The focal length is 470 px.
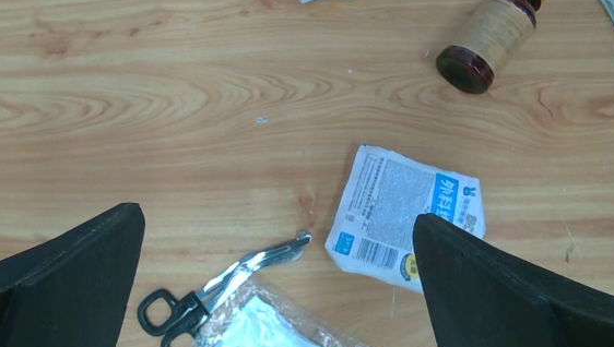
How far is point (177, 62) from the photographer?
0.390 meters

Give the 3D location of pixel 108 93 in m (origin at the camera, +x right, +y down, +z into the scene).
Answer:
(-0.168, -0.068, 0.387)

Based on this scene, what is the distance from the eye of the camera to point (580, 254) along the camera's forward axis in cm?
36.8

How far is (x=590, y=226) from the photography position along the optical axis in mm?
371

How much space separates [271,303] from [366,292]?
0.073m

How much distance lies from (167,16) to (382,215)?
0.245 metres

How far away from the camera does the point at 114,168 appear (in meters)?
0.379

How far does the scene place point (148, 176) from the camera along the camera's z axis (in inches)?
14.88

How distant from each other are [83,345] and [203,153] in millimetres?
284

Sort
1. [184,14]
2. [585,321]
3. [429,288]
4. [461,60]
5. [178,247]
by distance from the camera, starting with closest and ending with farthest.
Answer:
[585,321] < [429,288] < [461,60] < [178,247] < [184,14]

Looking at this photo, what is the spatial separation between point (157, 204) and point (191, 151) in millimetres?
51

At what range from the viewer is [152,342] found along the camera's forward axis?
14.24 inches

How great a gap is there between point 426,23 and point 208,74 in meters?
0.186

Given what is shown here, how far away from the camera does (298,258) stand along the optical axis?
369mm

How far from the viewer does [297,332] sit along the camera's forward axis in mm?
359

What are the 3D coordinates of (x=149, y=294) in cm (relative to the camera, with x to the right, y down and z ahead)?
(-12.5, 9.5, 36.6)

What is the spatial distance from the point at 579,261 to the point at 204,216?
28.9 cm

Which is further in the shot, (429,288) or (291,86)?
(291,86)

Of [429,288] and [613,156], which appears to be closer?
[429,288]

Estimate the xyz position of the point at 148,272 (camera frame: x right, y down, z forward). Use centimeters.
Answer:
(-12.7, 7.8, 36.9)

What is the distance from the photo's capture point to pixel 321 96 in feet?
1.263

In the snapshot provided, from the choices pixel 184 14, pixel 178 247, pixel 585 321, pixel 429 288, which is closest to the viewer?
pixel 585 321
